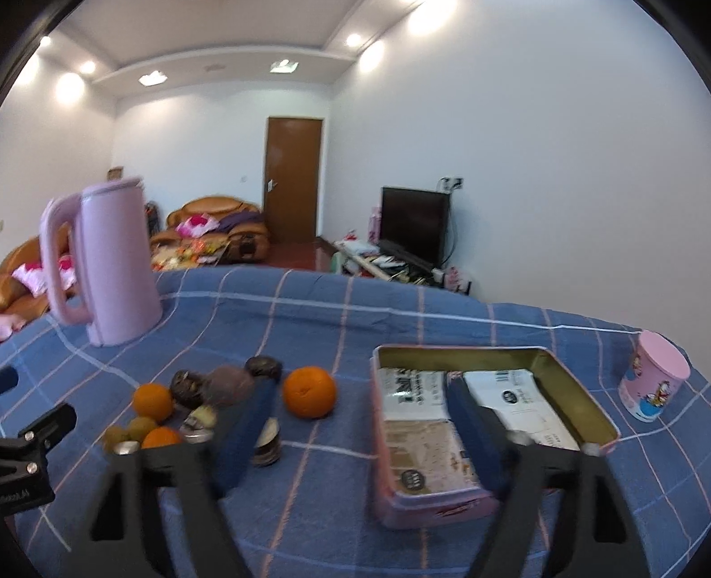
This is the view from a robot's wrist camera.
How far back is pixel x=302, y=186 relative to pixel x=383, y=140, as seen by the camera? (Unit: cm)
176.9
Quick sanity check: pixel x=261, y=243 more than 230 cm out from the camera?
yes
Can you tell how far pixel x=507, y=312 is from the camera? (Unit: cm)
31.1
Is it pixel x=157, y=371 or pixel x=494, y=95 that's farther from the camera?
pixel x=494, y=95
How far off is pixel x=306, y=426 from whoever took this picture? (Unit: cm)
20.4
